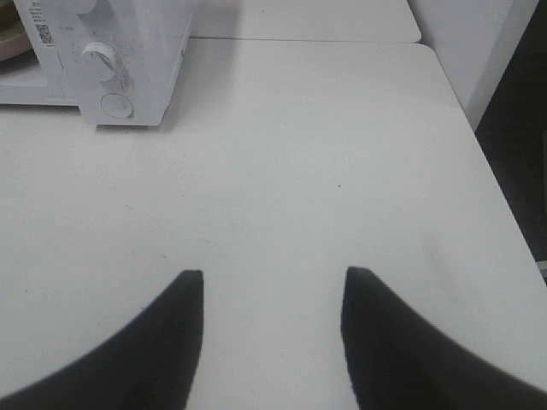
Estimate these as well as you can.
<question>Should the gripper translate right or left in the image frame to increase separation from the knob located at (98, 60)?
A: right B: left</question>
<answer>A</answer>
<question>Which way in the image should the gripper move, vertically, to close in on the knob located at (98, 60)? Select up or down.
A: down B: up</question>
<answer>B</answer>
<question>In which horizontal direction in the image should the gripper be moved to increase its clearance from the round button located at (115, 104)?
A: right B: left</question>
<answer>A</answer>
